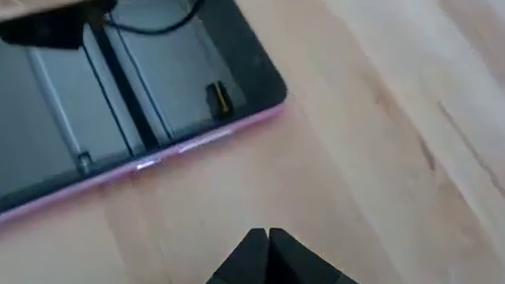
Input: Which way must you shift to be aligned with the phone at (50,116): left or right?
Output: left
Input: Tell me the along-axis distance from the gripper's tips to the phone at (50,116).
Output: 4.4 centimetres
